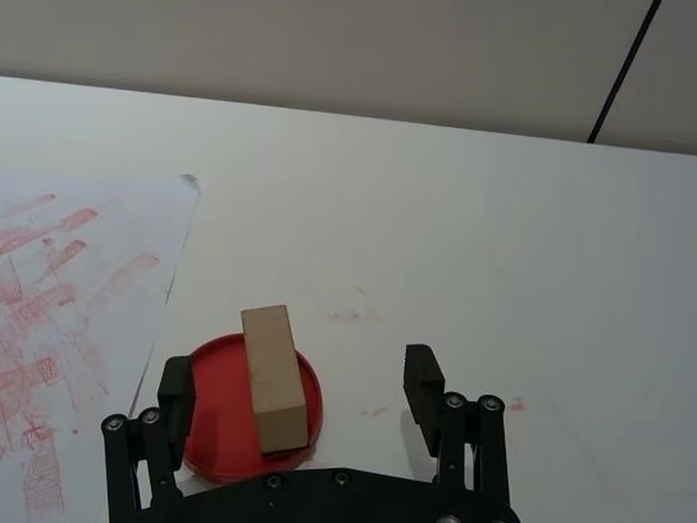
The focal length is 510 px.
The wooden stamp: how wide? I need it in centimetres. 1.8 centimeters
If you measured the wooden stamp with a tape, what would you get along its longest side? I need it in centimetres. 5.4 centimeters
